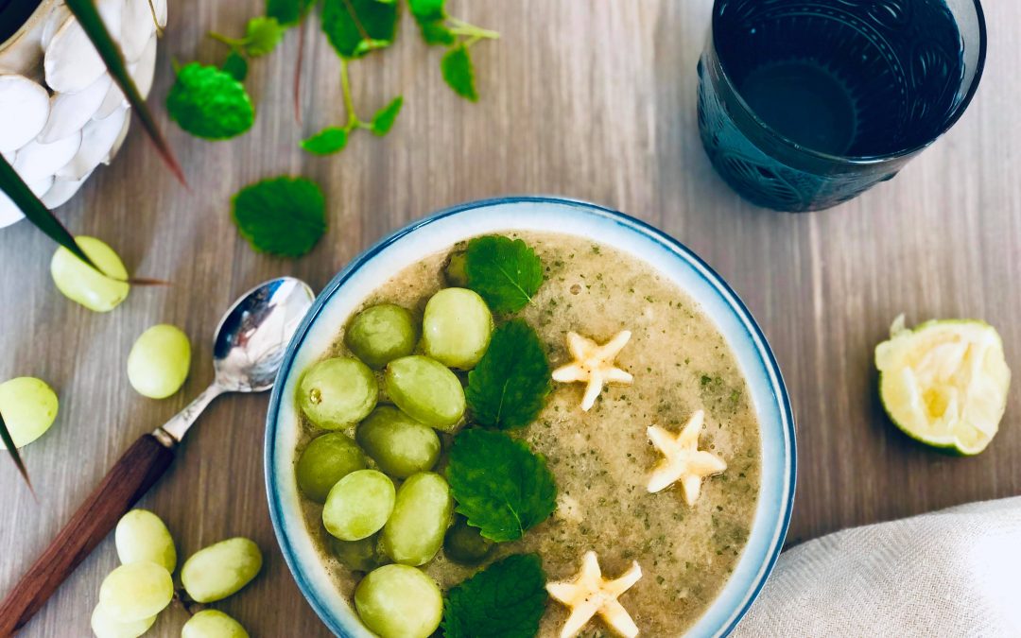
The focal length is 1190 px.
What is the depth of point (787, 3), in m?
0.366
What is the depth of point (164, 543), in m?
0.357
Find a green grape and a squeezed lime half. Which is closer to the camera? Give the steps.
Green grape: pixel (419, 520), depth ≈ 31.6 cm
Squeezed lime half: pixel (944, 382), depth ≈ 36.3 cm
Compare the depths: 31.6 < 36.3
Closer to the camera: green grape
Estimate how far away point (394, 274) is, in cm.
33.8
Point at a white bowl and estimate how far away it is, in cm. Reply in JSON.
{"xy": [544, 221], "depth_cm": 33.9}
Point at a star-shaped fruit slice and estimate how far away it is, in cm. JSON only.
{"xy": [596, 597], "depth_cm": 32.2}
